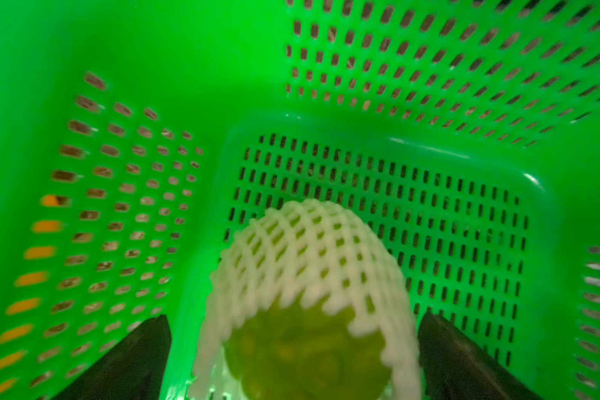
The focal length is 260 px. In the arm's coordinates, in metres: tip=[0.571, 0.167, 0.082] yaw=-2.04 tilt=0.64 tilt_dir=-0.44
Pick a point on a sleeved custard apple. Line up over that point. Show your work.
Sleeved custard apple: pixel (306, 350)
Going straight down, the gripper lands at: (290, 331)
Offset right in the image ≈ 0.004 m
Offset up in the image ≈ 0.004 m
Image right, in the arm's axes = (cos(yaw), sin(yaw)) = (cos(-2.04), sin(-2.04)) = (-0.452, -0.892)
Image up, in the arm's axes = (-sin(yaw), cos(yaw)) = (0.892, -0.452)
Move = offset right * image right + offset up * image up = 0.004 * (-0.452, -0.892) + 0.004 * (0.892, -0.452) = (0.002, -0.005) m
New position = tip + move = (0.571, 0.167) + (0.002, -0.005) = (0.573, 0.162) m
Distance to move = sqrt(0.002^2 + (-0.005)^2) = 0.005 m
Lined up before the move (within 0.02 m)? 0.005 < 0.02, so yes
